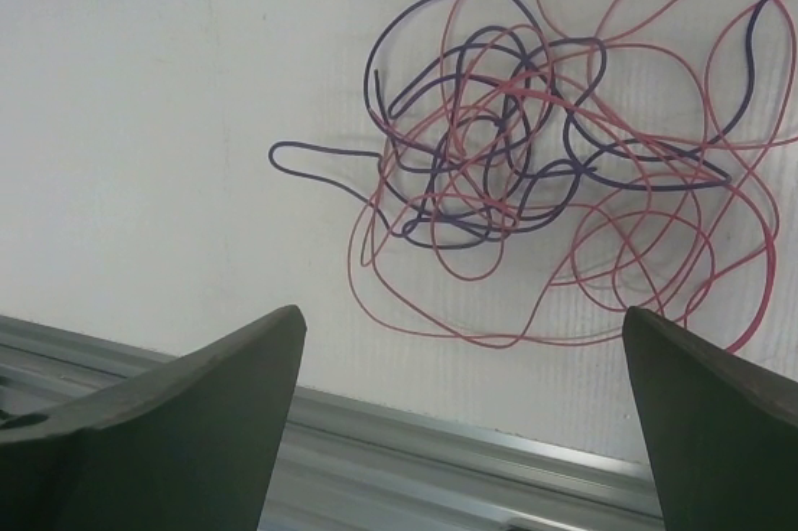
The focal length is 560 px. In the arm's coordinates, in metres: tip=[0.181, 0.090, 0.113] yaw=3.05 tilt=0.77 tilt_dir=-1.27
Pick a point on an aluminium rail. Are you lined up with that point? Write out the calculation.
Aluminium rail: at (433, 439)
Spot straight below the gripper: (550, 247)
Offset right in the image ~ -0.060 m
Offset up in the image ~ -0.107 m
Image right, in the arm's axes = (cos(yaw), sin(yaw)) = (cos(3.05), sin(3.05)) = (-0.996, 0.091)
Image up, in the arm's axes = (-sin(yaw), cos(yaw)) = (-0.091, -0.996)
Move = offset right * image right + offset up * image up = -0.060 * (-0.996, 0.091) + (-0.107) * (-0.091, -0.996) = (0.069, 0.101) m
New position = tip + move = (0.181, 0.090) + (0.069, 0.101) = (0.250, 0.191) m
Distance to move = sqrt(0.069**2 + 0.101**2) = 0.122 m
Lined up (within 0.02 m)? 0.122 >= 0.02, so no
